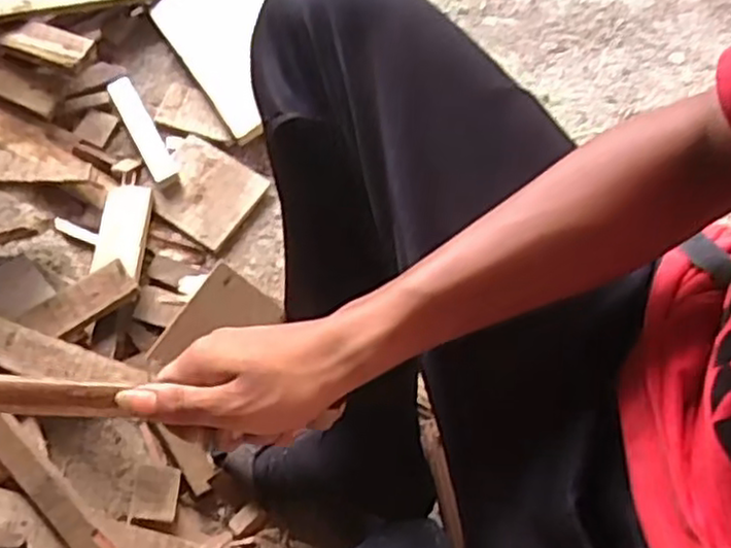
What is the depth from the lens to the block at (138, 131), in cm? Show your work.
Opposite edges: (115, 78), (170, 183)
Physical size across the view ~ 15.3 cm
Size in the image = sqrt((170 - 115)**2 + (183 - 78)**2) = 119 px
Focal length ~ 740 px
Distance = focal length * physical size / size in the image = 740 * 15.3 / 119 = 95.1 cm
